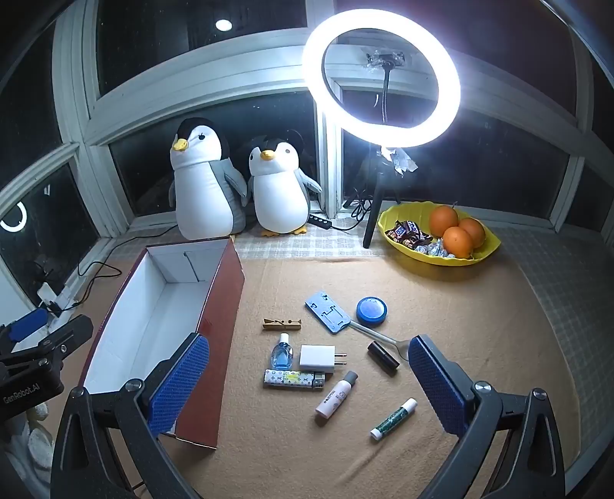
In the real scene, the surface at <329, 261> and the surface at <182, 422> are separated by 376 millimeters, point to point.
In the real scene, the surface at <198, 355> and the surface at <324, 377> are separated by 234 millimeters, point to point.
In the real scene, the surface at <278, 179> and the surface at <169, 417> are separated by 458 millimeters, point to point.
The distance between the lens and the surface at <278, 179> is 458 millimeters.
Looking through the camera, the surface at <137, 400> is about 54 millimeters away.
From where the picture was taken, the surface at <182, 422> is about 170 millimeters away.
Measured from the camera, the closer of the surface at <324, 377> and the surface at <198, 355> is the surface at <198, 355>.
